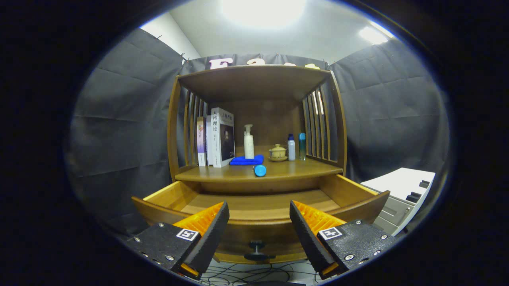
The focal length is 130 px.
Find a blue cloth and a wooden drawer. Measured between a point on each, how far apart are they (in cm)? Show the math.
Blue cloth: at (239, 161), depth ≈ 53.5 cm
Wooden drawer: at (259, 223), depth ≈ 15.2 cm
Gap across the image ≈ 9.7 cm
Depth gap = 53.5 - 15.2 = 38.3 cm
Total distance = sqrt(gap across the image^2 + depth gap^2) = sqrt(9.7^2 + 38.3^2) = 39.5 cm
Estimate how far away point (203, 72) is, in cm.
34.0
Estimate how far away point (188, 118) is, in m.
0.48
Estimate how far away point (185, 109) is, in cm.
43.2
